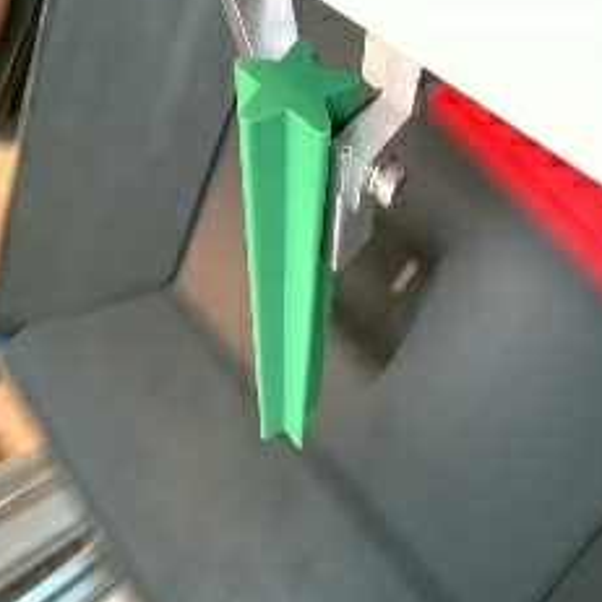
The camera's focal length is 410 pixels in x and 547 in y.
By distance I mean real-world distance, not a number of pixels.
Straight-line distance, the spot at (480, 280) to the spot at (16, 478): 56.1 inches.
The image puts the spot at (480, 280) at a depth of 15.1 inches.
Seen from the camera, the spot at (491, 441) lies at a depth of 15.4 inches.
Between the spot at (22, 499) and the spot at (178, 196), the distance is 43.9 inches.
